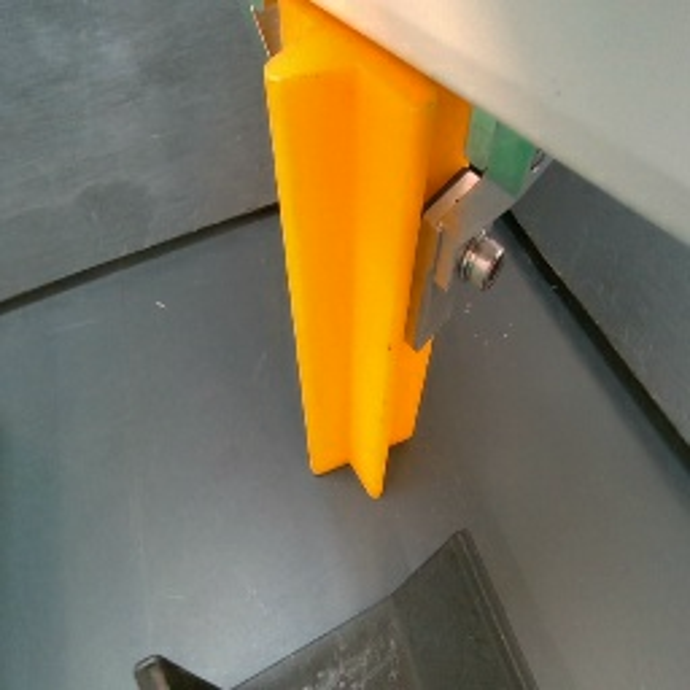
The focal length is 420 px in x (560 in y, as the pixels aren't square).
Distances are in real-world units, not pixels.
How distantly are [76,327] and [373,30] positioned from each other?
9.76 inches

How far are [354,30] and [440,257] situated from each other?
4.7 cm

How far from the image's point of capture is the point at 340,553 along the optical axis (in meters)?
0.19

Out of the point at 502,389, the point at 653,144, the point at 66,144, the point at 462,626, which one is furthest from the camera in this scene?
the point at 66,144

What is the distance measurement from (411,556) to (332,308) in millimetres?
101

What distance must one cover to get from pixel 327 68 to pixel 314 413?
0.339 ft

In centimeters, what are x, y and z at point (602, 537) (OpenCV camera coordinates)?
(11.9, 6.4, 18.7)

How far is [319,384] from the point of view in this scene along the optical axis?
161mm

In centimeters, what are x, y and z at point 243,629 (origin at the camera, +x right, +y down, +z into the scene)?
(-4.0, 9.0, 17.9)

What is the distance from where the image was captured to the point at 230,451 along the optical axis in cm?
21.7

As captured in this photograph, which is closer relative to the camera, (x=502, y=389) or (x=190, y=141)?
(x=502, y=389)

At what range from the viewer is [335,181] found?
111 millimetres

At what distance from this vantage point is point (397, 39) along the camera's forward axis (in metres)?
0.08

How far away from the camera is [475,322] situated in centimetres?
24.7

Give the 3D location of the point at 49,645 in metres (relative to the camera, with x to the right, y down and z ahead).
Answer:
(-0.123, 0.096, 0.179)

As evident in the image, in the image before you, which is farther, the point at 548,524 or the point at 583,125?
the point at 548,524

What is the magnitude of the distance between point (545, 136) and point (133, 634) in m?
0.20

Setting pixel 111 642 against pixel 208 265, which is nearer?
pixel 111 642

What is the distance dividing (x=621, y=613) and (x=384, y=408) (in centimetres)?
12.1

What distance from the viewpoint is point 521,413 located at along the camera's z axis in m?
0.22

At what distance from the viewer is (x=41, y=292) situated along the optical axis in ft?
0.89

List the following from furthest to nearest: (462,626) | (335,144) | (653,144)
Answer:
1. (462,626)
2. (335,144)
3. (653,144)

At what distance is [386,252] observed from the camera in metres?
0.11
